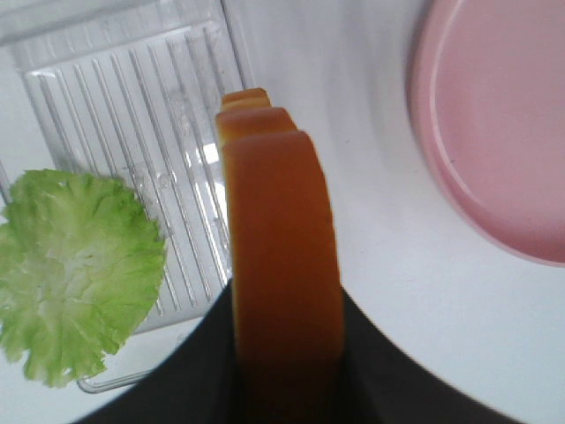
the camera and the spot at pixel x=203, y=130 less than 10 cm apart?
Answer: nope
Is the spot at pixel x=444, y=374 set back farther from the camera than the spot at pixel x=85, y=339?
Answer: yep
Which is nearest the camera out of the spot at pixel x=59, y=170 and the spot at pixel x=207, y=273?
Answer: the spot at pixel x=59, y=170
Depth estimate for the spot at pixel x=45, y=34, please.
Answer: 25 cm
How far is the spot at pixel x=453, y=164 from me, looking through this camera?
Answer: 27 cm
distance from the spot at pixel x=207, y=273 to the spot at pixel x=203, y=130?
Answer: 9 cm
